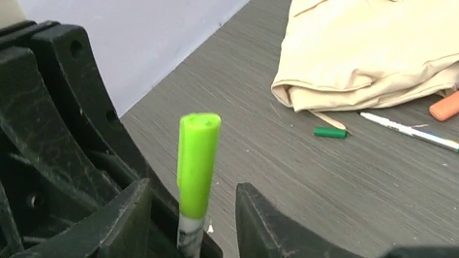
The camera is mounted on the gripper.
Q: Which direction, left or right, is a sideways-moving arm going if it passes over the small dark green cap @ (330,132) before the orange cap @ (449,105)? Format: JSON
A: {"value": "right"}
Q: If the orange cap @ (449,105) and the small dark green cap @ (330,132) were both pushed rightward across the camera's view, which of the small dark green cap @ (330,132) or the orange cap @ (449,105) would be in the lead? Format: JSON
A: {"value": "the orange cap"}
